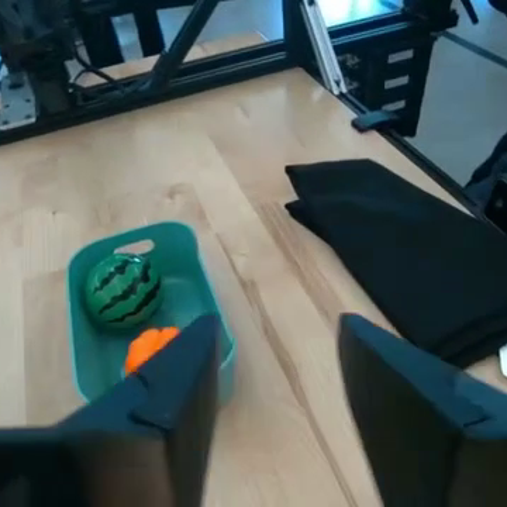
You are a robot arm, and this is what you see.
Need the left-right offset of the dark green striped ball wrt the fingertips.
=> left 0.095 m
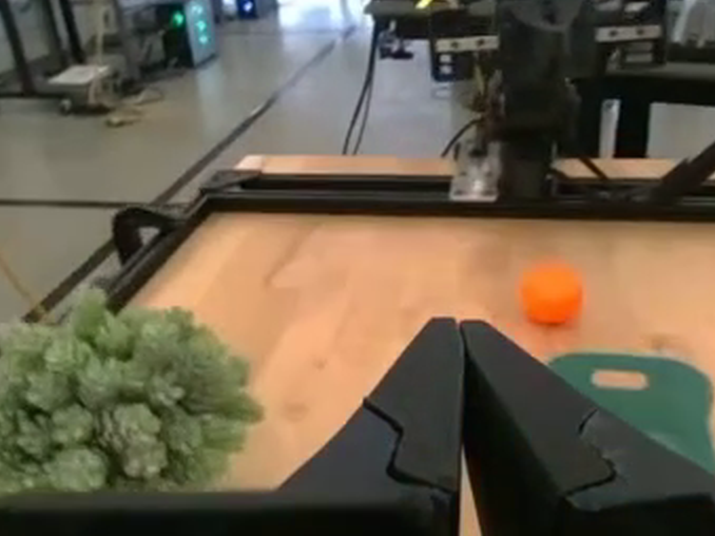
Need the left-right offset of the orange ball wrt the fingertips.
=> right 0.106 m
